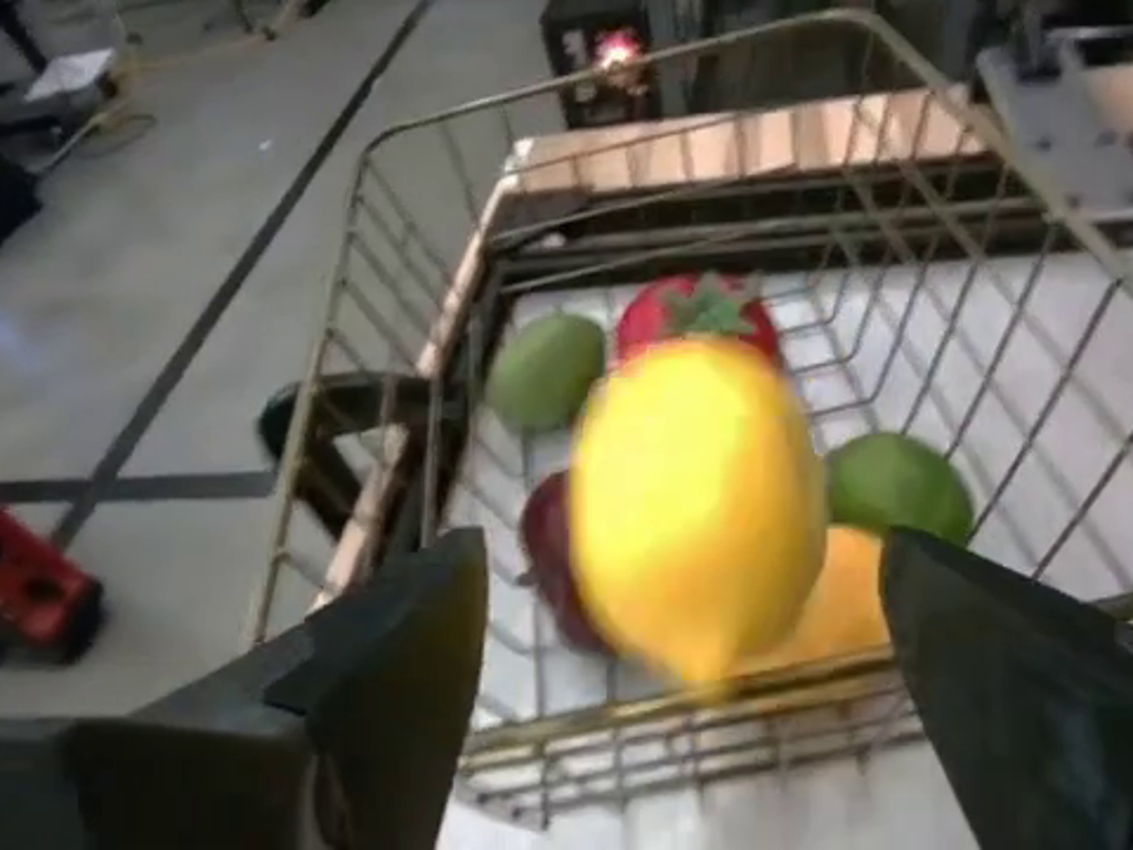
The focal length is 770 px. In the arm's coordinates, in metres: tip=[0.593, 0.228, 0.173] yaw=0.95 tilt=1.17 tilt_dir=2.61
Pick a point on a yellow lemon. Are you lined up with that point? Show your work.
Yellow lemon: pixel (695, 511)
Spot straight below the gripper: (715, 693)
Gap right in the picture ≈ 0.001 m
Gap up in the picture ≈ 0.022 m
Picture right, in the arm's axes = (cos(yaw), sin(yaw)) = (cos(0.95), sin(0.95)) = (0.582, 0.813)
Picture up, in the arm's axes = (-sin(yaw), cos(yaw)) = (-0.813, 0.582)
Move = gap right * picture right + gap up * picture up = 0.001 * (0.582, 0.813) + 0.022 * (-0.813, 0.582) = (-0.017, 0.014) m
Goal = tip + move = (0.593, 0.228) + (-0.017, 0.014) = (0.576, 0.242) m
Length of the move = sqrt((-0.017)^2 + 0.014^2) = 0.022 m
Lined up (within 0.02 m)? 0.022 >= 0.02, so no
